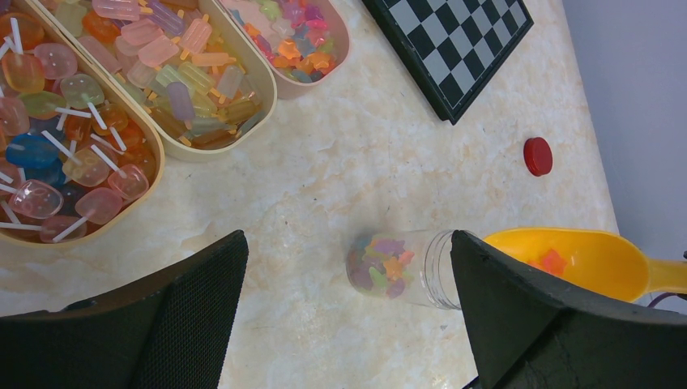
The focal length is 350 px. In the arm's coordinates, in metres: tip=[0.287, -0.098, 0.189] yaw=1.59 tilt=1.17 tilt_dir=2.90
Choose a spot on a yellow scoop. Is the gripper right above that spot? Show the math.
Yellow scoop: at (609, 267)
Going straight down, the gripper lands at: (239, 256)
Error right in the image ≈ 0.220 m
Error up in the image ≈ -0.008 m
Image right, in the arm's axes = (cos(yaw), sin(yaw)) = (cos(1.59), sin(1.59)) = (-0.019, 1.000)
Image up, in the arm's axes = (-sin(yaw), cos(yaw)) = (-1.000, -0.019)
Move = error right · image right + error up · image up = 0.220 · (-0.019, 1.000) + (-0.008) · (-1.000, -0.019) = (0.004, 0.220) m
Target = tip + move = (0.287, -0.098) + (0.004, 0.220) = (0.291, 0.122) m
Length of the move = √(0.004² + 0.220²) = 0.220 m
Lined up (within 0.02 m)? 0.220 ≥ 0.02, so no
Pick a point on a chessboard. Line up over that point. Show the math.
Chessboard: at (454, 38)
Going straight down, the gripper lands at: (239, 256)
Error right in the image ≈ 0.251 m
Error up in the image ≈ 0.293 m
Image right, in the arm's axes = (cos(yaw), sin(yaw)) = (cos(1.59), sin(1.59)) = (-0.019, 1.000)
Image up, in the arm's axes = (-sin(yaw), cos(yaw)) = (-1.000, -0.019)
Move = error right · image right + error up · image up = 0.251 · (-0.019, 1.000) + 0.293 · (-1.000, -0.019) = (-0.298, 0.245) m
Target = tip + move = (0.287, -0.098) + (-0.298, 0.245) = (-0.011, 0.147) m
Length of the move = √((-0.298)² + 0.245²) = 0.386 m
Already lined up (within 0.02 m)? 0.386 ≥ 0.02, so no
